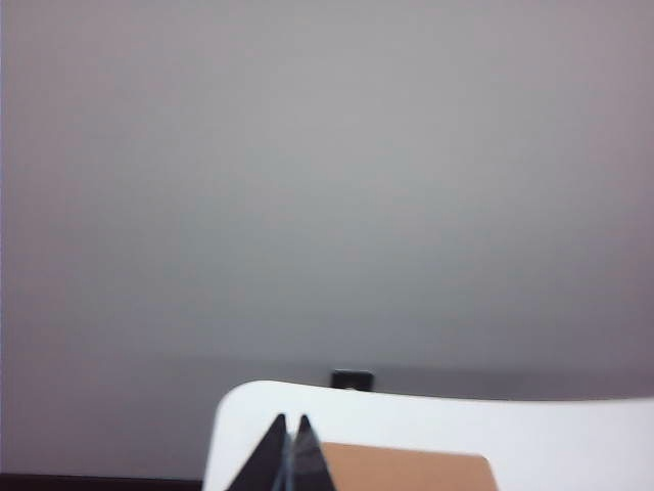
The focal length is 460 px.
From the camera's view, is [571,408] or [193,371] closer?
[571,408]

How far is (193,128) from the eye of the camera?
0.69 meters

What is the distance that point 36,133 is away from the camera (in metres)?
0.68

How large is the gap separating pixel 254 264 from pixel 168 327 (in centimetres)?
22.0

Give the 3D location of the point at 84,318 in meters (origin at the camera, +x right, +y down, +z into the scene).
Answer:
(-0.460, 0.132, 0.855)

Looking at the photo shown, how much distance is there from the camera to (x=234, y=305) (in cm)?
86.0

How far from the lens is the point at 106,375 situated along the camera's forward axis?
0.93m

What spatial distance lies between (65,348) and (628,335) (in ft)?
3.64

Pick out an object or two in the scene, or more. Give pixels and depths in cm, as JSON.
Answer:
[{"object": "table", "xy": [572, 441], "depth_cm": 49.2}, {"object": "notebook", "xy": [409, 470], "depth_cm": 44.0}]

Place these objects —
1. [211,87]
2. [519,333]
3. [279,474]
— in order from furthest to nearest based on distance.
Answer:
[519,333] → [211,87] → [279,474]

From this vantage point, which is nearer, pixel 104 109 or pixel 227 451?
pixel 227 451

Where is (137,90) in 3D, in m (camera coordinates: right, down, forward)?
(-0.280, -0.221, 0.660)

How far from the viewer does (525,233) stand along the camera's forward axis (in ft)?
2.69

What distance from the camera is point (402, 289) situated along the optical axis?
0.86m

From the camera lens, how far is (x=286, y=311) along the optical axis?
873 millimetres

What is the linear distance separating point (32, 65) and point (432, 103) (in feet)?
1.85

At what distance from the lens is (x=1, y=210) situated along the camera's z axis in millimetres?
737

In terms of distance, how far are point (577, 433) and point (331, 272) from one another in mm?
454
